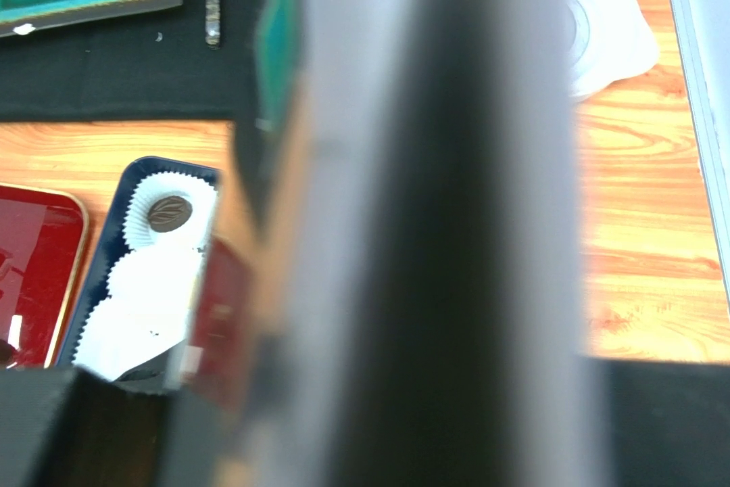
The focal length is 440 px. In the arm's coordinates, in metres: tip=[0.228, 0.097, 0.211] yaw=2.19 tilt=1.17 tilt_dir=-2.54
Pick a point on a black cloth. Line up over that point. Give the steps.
Black cloth: pixel (83, 72)
Spot straight below the gripper: (308, 337)
Offset right in the picture ≈ -0.199 m
Offset up in the picture ≈ 0.228 m
Picture right, in the arm's axes = (cos(yaw), sin(yaw)) = (cos(2.19), sin(2.19)) = (-0.580, 0.814)
Picture up, in the arm's axes = (-sin(yaw), cos(yaw)) = (-0.814, -0.580)
Move = offset right × picture right + offset up × picture up = -0.199 × (-0.580, 0.814) + 0.228 × (-0.814, -0.580) = (-0.070, -0.294) m
Goal = tip + move = (0.228, 0.097) + (-0.070, -0.294) = (0.158, -0.197) m
Distance to move = √((-0.070)² + (-0.294)²) = 0.302 m
Lined up already (within 0.02 m)? 0.302 ≥ 0.02, so no
